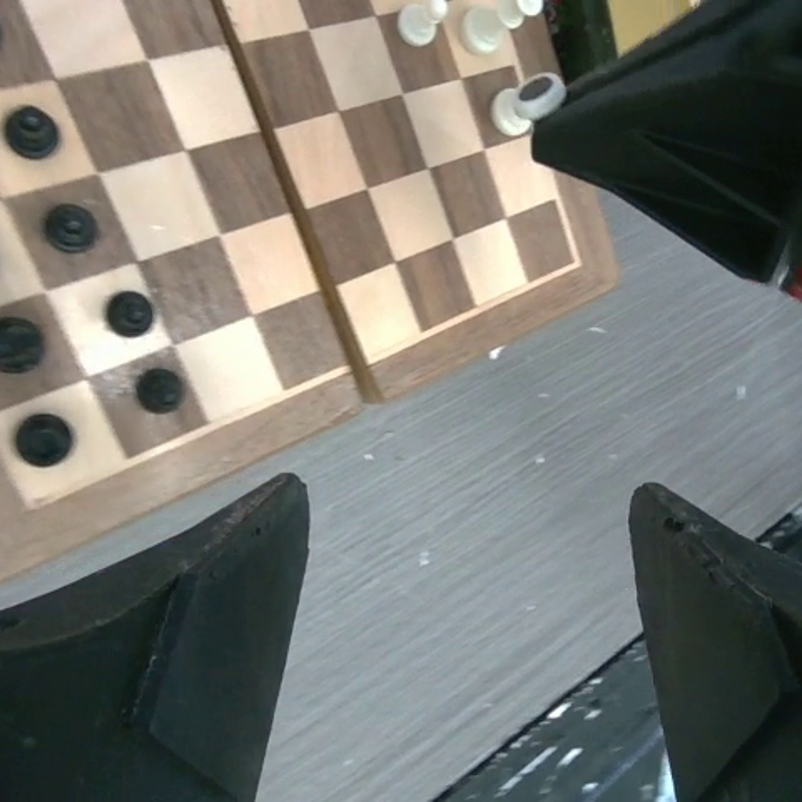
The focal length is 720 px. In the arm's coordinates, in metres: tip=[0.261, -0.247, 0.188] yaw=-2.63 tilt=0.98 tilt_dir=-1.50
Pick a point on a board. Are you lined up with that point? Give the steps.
Board: pixel (116, 62)
Going straight down, the gripper lands at: (261, 445)
Gap right in the image ≈ -0.050 m
Gap up in the image ≈ 0.129 m
Image right, in the arm's axes = (cos(yaw), sin(yaw)) = (cos(-2.63), sin(-2.63)) = (-0.872, -0.490)
Image up, in the arm's axes = (-sin(yaw), cos(yaw)) = (0.490, -0.872)
Move = gap right × image right + gap up × image up = -0.050 × (-0.872, -0.490) + 0.129 × (0.490, -0.872) = (0.107, -0.088) m
New position = tip + move = (0.261, -0.247) + (0.107, -0.088) = (0.368, -0.335) m
Length of the move = √(0.107² + (-0.088)²) = 0.139 m
Lined up (within 0.02 m)? 0.139 ≥ 0.02, so no
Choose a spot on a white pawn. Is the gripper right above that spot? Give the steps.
White pawn: pixel (528, 101)
Going straight down, the gripper lands at: (261, 445)
Gap right in the image ≈ 0.047 m
Gap up in the image ≈ 0.103 m
Image right, in the arm's axes = (cos(yaw), sin(yaw)) = (cos(-2.63), sin(-2.63)) = (-0.872, -0.490)
Image up, in the arm's axes = (-sin(yaw), cos(yaw)) = (0.490, -0.872)
Move = gap right × image right + gap up × image up = 0.047 × (-0.872, -0.490) + 0.103 × (0.490, -0.872) = (0.009, -0.113) m
New position = tip + move = (0.261, -0.247) + (0.009, -0.113) = (0.270, -0.360) m
Length of the move = √(0.009² + (-0.113)²) = 0.113 m
Lined up (within 0.02 m)? 0.113 ≥ 0.02, so no
